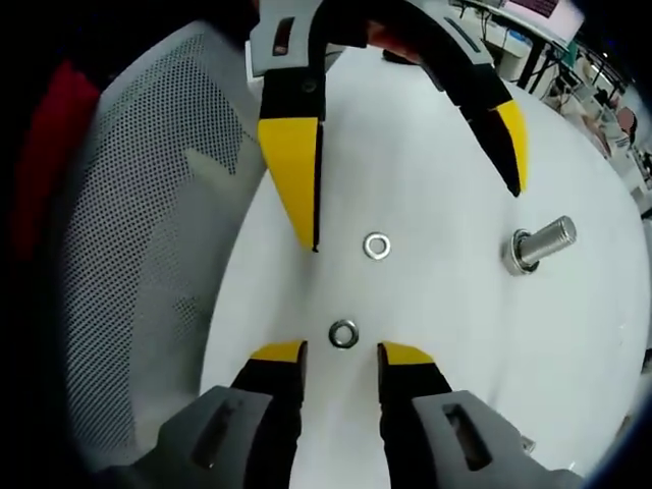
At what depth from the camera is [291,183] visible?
0.07 m

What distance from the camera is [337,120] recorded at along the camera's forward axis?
0.19 m

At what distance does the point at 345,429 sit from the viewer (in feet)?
0.36

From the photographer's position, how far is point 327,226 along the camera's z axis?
0.505 feet

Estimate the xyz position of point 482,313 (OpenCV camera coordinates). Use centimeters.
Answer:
(10.7, 4.6, 12.3)

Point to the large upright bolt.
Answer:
(540, 246)

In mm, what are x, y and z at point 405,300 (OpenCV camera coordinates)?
(47, 33, 133)

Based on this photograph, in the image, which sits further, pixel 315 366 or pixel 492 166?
pixel 492 166

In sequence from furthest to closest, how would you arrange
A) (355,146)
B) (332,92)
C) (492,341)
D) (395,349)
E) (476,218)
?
(332,92) → (355,146) → (476,218) → (492,341) → (395,349)

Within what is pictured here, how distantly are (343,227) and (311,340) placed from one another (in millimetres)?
80

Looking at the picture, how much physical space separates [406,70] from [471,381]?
14.59 inches

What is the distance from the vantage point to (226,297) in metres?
0.14

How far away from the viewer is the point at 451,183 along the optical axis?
0.512 ft

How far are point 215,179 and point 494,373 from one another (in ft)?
1.00

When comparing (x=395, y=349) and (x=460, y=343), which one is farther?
(x=460, y=343)

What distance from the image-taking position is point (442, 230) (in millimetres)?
145

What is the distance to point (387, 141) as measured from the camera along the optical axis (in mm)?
175

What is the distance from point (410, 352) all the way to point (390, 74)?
31.7 cm
